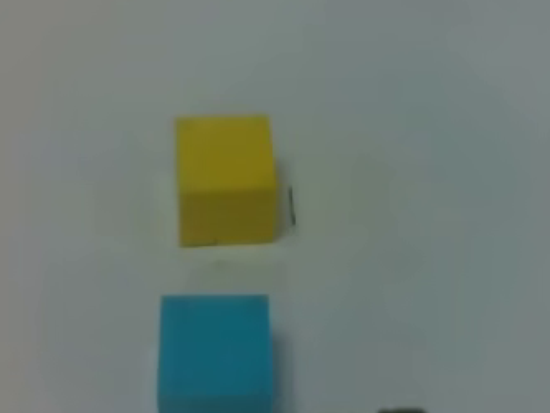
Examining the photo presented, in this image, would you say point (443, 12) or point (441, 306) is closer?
point (441, 306)

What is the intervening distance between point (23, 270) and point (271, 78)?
0.496 feet

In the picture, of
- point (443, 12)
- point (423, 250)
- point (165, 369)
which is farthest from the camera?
point (443, 12)

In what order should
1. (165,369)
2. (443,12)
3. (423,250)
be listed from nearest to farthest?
(165,369), (423,250), (443,12)

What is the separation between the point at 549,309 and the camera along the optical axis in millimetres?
401

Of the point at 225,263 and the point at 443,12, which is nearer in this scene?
the point at 225,263

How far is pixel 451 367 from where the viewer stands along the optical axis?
38.3 cm

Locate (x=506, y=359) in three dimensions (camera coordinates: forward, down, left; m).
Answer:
(0.385, 0.060, -0.090)

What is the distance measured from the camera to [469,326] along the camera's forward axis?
395 millimetres

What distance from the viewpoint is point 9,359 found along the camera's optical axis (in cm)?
37.9

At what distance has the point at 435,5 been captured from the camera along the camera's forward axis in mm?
518

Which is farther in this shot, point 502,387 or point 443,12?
point 443,12

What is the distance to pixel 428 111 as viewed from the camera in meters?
0.469

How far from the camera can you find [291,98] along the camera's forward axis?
0.471 m

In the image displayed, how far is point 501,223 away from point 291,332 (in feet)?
0.355

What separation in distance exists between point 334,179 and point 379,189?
0.067 ft

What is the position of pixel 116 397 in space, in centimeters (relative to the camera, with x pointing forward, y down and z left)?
(37.0, 7.0, 5.8)

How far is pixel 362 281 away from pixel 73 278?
0.117 metres

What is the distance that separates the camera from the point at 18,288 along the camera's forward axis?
39.8 cm

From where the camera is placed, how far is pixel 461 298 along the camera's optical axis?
0.403 meters

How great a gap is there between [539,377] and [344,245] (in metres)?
0.096

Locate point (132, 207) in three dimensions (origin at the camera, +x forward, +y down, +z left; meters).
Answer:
(0.426, 0.000, 0.060)

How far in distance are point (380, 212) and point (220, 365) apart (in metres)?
0.123
